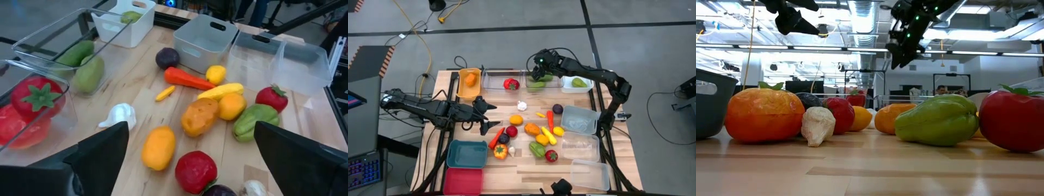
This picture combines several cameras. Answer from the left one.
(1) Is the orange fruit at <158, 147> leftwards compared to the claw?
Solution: yes
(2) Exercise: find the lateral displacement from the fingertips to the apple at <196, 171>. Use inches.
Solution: 0.8 right
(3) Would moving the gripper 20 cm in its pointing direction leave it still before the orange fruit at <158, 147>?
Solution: no
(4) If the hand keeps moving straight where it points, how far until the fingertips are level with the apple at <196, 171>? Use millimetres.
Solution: 113
